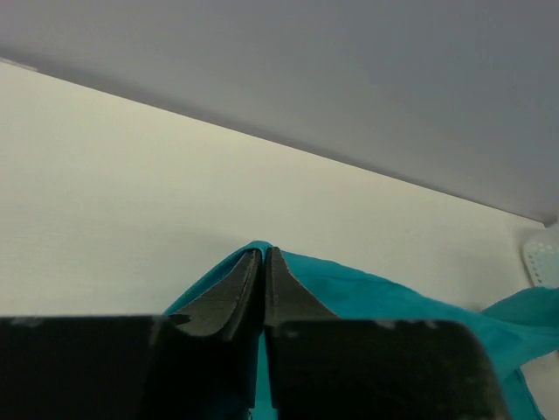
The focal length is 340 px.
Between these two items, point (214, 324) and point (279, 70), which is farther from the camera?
point (279, 70)

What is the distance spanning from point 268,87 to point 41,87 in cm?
22.8

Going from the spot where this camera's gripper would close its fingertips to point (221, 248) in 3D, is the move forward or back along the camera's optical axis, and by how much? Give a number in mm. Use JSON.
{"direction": "forward", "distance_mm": 200}

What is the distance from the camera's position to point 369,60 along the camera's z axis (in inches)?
13.78

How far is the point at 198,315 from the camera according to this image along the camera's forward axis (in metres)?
0.077

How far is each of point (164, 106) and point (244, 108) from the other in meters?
0.093

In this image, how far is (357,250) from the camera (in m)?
0.436

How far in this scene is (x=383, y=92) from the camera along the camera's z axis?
388 millimetres

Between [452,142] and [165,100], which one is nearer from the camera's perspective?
[165,100]

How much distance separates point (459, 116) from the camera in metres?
0.428

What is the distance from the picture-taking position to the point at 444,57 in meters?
0.348

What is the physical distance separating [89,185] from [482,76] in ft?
1.382

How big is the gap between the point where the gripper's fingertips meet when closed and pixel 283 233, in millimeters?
246

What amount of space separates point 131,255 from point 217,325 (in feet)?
0.872

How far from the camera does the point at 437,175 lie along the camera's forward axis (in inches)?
21.60

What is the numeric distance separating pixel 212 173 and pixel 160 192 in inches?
2.54

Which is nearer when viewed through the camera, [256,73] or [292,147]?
[256,73]

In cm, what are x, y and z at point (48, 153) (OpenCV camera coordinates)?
(-21.0, -5.5, 31.1)

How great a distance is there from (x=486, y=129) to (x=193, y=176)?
38.4 centimetres

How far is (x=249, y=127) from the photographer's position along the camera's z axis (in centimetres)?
43.4

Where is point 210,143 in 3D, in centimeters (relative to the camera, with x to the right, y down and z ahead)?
(-7.9, -8.3, 40.2)

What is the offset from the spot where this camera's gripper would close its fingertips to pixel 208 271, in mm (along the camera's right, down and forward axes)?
(-62, 39, 183)

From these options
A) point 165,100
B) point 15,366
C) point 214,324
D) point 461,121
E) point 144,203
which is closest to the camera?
point 15,366

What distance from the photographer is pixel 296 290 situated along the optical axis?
0.094 metres

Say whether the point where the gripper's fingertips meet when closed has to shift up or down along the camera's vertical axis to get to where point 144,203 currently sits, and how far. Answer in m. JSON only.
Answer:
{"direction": "up", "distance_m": 0.027}

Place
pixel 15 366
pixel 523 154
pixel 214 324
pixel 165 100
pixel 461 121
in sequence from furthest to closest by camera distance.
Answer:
1. pixel 523 154
2. pixel 461 121
3. pixel 165 100
4. pixel 214 324
5. pixel 15 366

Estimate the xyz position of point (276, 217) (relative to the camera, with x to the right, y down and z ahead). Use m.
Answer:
(-0.001, 0.004, 0.400)
